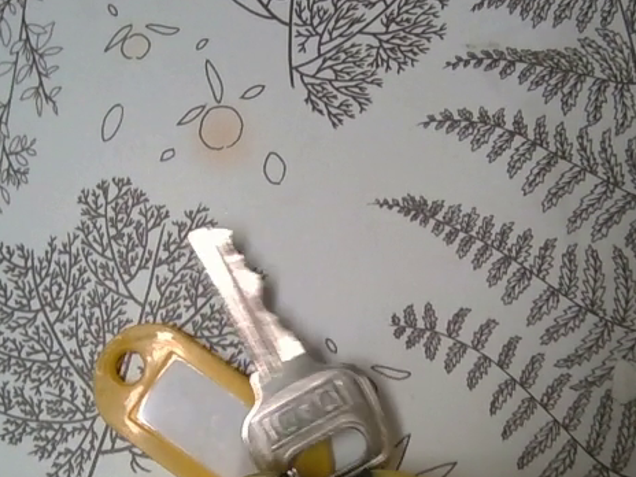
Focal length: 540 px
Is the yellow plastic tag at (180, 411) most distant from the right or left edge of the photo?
Right

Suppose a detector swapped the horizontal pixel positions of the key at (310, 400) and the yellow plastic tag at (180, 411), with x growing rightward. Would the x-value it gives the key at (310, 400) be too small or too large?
Too small

